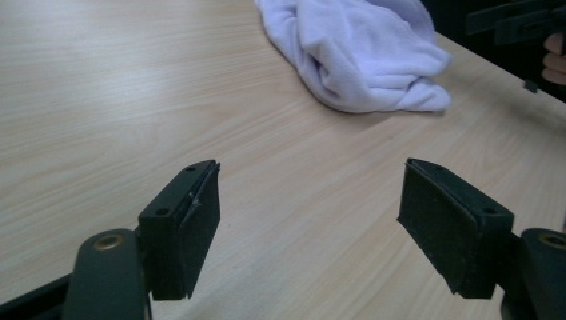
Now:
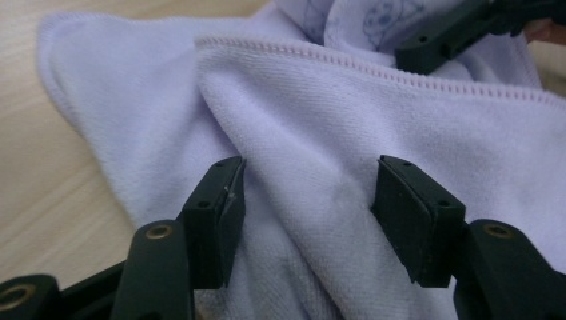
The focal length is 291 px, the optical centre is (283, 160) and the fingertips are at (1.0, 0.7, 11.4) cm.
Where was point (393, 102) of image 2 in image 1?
[430, 102]
